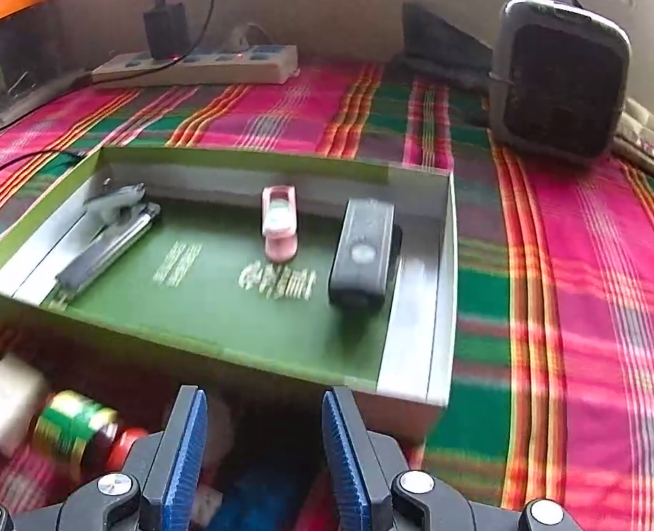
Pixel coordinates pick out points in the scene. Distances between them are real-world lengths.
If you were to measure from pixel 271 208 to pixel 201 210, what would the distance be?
0.06 metres

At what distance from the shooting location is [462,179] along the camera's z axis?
0.31 meters

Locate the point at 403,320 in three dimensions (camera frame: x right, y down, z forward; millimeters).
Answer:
(38, 26, 213)

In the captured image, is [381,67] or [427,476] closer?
[427,476]

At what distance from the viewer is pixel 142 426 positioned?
168 mm

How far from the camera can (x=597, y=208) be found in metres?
0.30

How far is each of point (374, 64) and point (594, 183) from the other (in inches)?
11.75

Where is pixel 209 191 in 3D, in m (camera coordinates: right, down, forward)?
(-0.077, -0.050, 0.285)

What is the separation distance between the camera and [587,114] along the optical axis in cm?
29.9

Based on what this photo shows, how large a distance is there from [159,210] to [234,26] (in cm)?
38.3

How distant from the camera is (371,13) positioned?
0.47 m

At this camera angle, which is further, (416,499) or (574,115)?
(574,115)

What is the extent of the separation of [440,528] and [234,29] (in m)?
0.54

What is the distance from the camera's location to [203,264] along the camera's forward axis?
9.40 inches

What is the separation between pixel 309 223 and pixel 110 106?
32.6 cm

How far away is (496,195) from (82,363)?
28.5 cm

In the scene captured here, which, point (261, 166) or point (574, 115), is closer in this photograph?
point (261, 166)

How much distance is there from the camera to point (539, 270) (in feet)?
0.80

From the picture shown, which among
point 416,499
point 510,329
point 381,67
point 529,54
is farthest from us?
point 381,67

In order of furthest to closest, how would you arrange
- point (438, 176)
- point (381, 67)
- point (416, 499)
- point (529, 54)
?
point (381, 67) → point (529, 54) → point (438, 176) → point (416, 499)

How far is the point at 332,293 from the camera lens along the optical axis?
202 mm

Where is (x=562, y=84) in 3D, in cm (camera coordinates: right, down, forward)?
(19.2, -14.3, 29.4)

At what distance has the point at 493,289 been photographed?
0.23 meters
